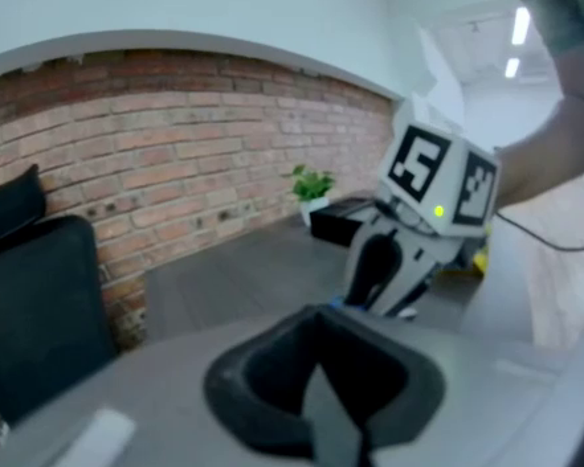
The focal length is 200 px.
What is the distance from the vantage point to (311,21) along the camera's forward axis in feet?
1.895

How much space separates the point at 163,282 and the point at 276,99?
2.533ft

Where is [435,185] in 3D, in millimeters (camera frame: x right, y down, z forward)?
(97, -30, 111)

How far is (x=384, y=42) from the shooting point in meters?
0.961

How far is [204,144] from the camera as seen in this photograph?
60.3cm

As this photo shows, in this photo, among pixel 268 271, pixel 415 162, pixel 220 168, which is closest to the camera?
pixel 415 162

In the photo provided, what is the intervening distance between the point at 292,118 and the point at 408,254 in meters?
0.831

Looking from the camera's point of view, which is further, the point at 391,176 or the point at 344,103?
the point at 344,103

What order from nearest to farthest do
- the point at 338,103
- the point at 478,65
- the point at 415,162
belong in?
the point at 415,162, the point at 338,103, the point at 478,65

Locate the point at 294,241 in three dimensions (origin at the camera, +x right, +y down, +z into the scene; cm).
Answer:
(0.7, 2.4, 58.8)

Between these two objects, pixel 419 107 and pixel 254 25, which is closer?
pixel 254 25

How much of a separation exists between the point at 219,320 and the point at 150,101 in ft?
2.088

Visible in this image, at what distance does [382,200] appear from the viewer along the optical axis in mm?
164

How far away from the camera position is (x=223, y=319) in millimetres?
329

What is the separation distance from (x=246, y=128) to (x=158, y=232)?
47.1 centimetres

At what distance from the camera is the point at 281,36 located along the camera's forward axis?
0.522 m

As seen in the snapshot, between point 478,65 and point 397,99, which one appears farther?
point 478,65

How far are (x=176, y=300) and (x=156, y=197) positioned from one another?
0.334 meters

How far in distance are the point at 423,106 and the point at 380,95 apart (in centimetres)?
54.9

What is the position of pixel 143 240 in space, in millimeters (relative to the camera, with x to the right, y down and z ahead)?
(-450, 31, 546)

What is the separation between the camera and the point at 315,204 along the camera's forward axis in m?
0.642

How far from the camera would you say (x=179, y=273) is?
0.515 meters

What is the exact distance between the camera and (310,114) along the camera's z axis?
846 mm
